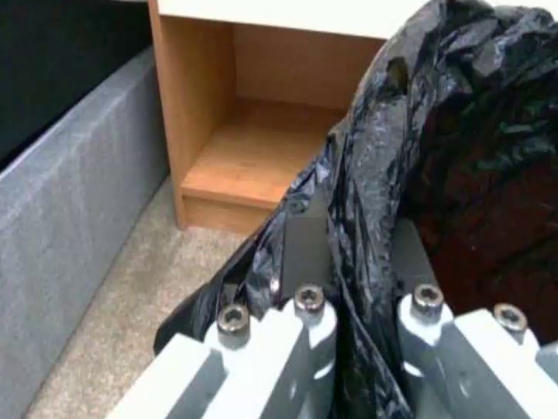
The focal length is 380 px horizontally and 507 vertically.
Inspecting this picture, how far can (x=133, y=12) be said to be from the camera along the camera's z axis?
0.665 metres

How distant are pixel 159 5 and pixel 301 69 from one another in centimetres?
38.0

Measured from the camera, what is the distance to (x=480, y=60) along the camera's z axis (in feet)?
0.445

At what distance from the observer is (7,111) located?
0.444 meters

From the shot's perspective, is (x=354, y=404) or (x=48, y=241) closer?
(x=354, y=404)

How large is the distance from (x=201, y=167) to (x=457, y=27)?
582 millimetres

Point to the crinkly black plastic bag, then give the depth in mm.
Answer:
(527, 164), 164 mm

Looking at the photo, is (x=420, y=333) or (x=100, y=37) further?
(x=100, y=37)

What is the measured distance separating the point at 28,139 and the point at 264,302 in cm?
47.2

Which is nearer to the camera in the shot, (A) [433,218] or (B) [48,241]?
(A) [433,218]

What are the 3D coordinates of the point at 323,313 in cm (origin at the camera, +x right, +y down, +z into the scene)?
(1.1, 1.9, 9.2)

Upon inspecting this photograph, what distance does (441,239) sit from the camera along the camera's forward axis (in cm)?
18.2

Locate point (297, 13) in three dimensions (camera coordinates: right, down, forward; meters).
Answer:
(0.024, -0.185, 0.475)

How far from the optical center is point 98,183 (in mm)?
549

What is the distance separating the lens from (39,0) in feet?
1.532

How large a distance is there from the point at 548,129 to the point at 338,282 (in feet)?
0.404

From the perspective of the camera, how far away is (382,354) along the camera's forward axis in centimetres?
9.3

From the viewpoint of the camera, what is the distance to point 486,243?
0.183 metres
